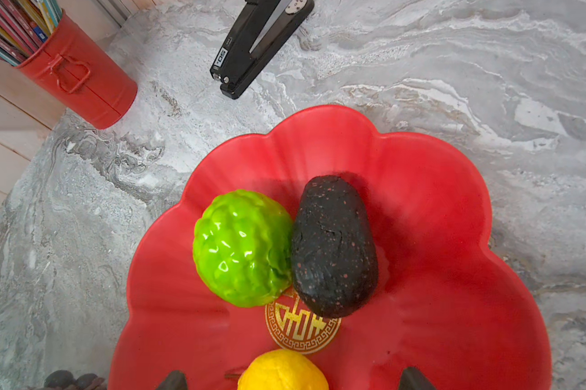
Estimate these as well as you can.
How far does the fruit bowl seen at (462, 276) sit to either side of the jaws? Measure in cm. 9.4 centimeters to the right
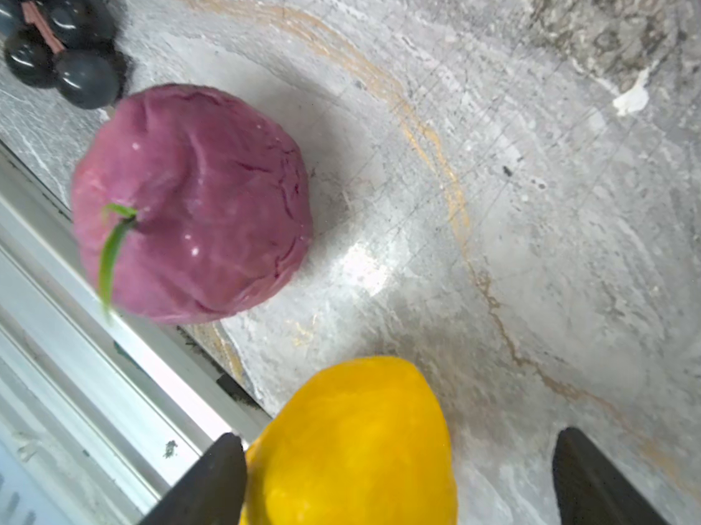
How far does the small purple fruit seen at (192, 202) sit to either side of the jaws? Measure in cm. 4.2 centimeters to the left
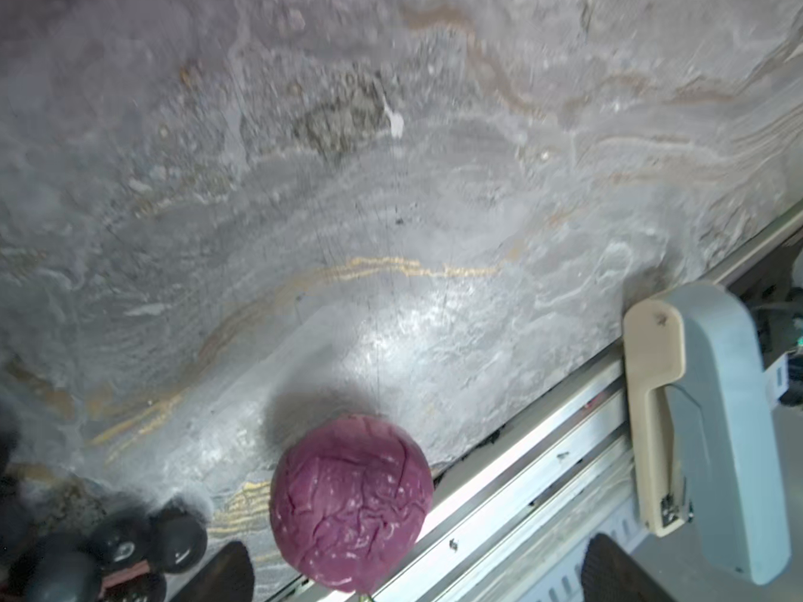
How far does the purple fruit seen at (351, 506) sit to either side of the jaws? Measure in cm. 2.0 centimeters to the left
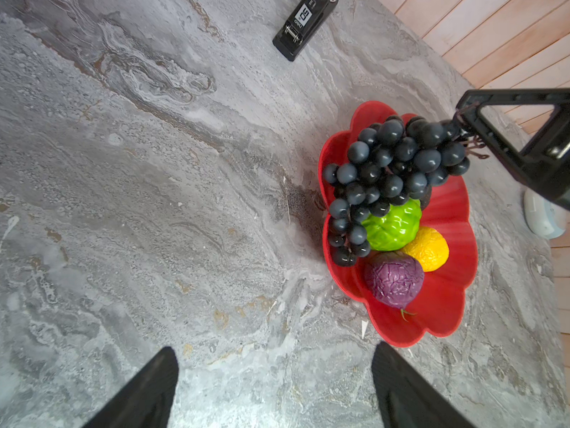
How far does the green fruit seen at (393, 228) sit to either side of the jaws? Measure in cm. 12.0 centimeters to the right
